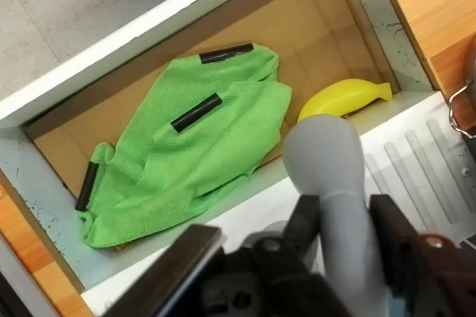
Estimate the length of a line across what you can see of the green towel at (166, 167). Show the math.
True span ≈ 24.4 cm
Endpoints: (97, 247), (270, 50)
Apparent span = √((270 - 97)² + (247 - 50)²) = 262 px
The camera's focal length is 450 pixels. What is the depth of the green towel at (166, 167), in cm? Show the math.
Depth = focal length · true span / apparent span = 450 · 24.4 / 262 = 41.9 cm
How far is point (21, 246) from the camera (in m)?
0.357
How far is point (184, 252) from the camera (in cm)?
11.6
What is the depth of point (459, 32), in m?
0.326
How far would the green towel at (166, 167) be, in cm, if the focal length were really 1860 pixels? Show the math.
Depth = focal length · true span / apparent span = 1860 · 24.4 / 262 = 173.2 cm
